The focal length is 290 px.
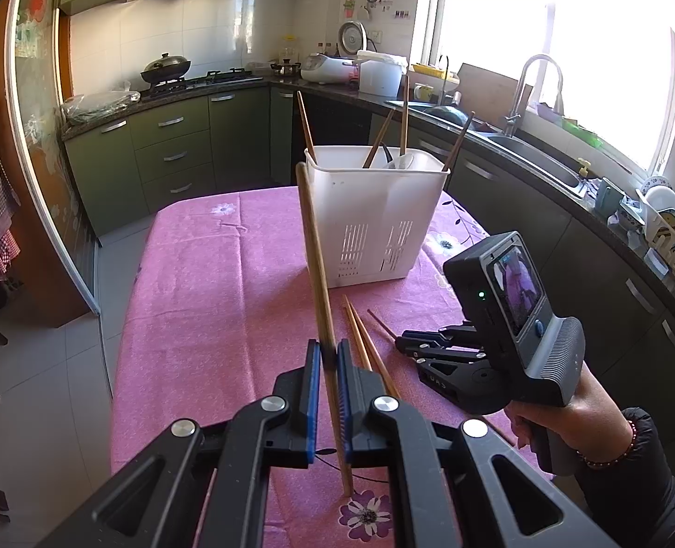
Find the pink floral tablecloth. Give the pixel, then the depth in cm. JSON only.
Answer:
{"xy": [218, 272], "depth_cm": 34.6}

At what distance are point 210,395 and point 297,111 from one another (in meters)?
1.500

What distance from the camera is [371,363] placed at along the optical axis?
0.914 ft

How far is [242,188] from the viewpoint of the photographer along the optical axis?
5.996 feet

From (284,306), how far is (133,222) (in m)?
1.673

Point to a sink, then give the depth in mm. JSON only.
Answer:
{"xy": [532, 154], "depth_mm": 868}

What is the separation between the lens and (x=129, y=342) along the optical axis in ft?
0.823

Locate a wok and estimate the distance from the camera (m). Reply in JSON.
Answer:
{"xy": [165, 68], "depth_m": 1.082}

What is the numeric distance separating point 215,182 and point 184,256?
152.9 cm

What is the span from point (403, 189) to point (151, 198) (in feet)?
5.575

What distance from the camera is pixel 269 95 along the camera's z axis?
4.860 feet

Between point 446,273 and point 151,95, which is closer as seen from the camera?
point 446,273

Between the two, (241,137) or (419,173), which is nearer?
(419,173)

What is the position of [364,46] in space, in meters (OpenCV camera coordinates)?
(0.160, -1.238, 1.187)

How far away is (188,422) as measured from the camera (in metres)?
0.063

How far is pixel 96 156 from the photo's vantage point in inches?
40.14

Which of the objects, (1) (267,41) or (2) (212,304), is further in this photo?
(1) (267,41)

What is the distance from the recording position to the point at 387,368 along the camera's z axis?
274 millimetres

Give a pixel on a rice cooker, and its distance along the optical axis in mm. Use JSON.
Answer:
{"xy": [327, 68], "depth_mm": 1196}

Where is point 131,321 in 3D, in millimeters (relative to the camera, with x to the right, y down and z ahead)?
(-242, 55, 270)

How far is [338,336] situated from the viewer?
29.6 centimetres
